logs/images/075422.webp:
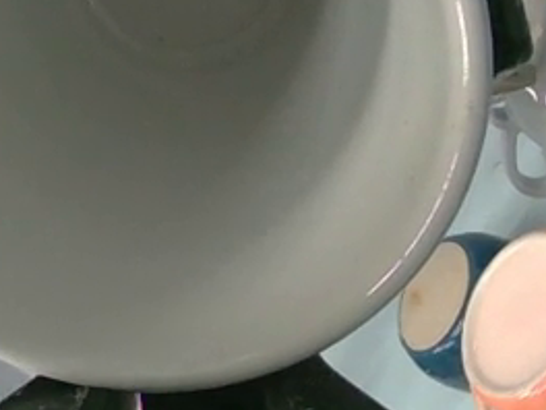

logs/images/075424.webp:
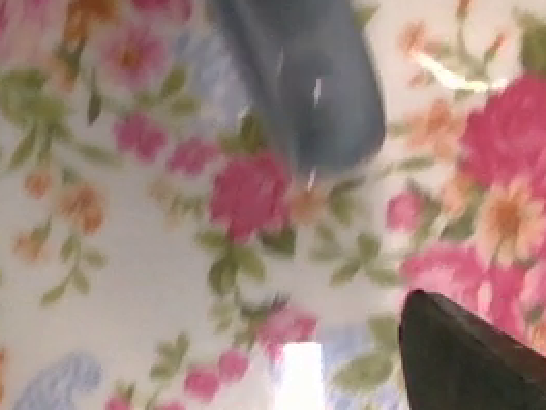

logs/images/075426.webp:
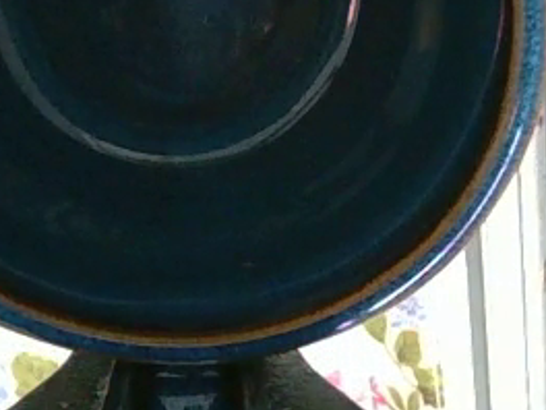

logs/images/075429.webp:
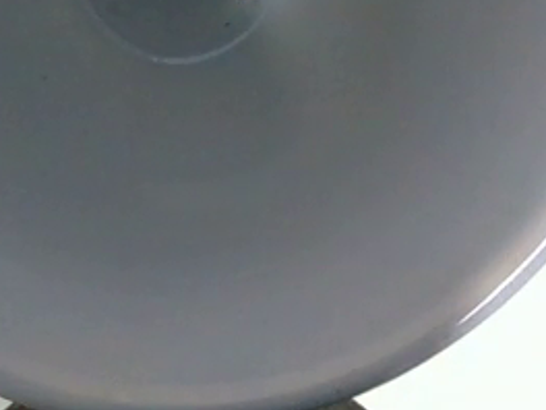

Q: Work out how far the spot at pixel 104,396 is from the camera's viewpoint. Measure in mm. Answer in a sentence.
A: From where the picture was taken, the spot at pixel 104,396 is about 82 millimeters away.
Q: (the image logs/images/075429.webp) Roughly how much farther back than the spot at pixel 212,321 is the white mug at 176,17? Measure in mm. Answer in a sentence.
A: The front-to-back separation from the spot at pixel 212,321 back to the white mug at 176,17 is 41 millimeters.
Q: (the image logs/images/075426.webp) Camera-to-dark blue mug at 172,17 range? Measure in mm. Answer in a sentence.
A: Along the camera's viewing axis, the dark blue mug at 172,17 is 111 millimeters out.
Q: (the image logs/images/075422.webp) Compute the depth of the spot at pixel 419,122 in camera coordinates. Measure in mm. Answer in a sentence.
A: From where the picture was taken, the spot at pixel 419,122 is about 93 millimeters away.
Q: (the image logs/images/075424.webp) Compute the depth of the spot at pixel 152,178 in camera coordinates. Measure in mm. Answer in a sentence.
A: In camera coordinates, the spot at pixel 152,178 has a depth of 176 millimeters.
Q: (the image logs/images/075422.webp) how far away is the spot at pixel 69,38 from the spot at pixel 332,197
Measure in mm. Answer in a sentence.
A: The spot at pixel 69,38 lies at a distance from the spot at pixel 332,197 of about 46 millimeters.
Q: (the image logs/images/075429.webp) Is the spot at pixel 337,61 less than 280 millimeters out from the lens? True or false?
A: True.
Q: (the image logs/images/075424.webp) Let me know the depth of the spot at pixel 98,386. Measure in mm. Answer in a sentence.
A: The distance from the camera to the spot at pixel 98,386 is 183 millimeters.
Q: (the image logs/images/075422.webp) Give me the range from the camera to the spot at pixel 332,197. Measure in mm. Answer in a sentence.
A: The spot at pixel 332,197 has a depth from the camera of 103 millimeters.
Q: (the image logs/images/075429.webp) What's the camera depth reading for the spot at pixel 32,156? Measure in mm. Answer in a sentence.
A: From the look of it, the spot at pixel 32,156 is 99 millimeters from the camera.
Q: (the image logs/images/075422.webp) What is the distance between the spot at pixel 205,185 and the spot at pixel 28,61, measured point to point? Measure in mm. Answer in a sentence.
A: The distance of the spot at pixel 205,185 from the spot at pixel 28,61 is about 28 millimeters.
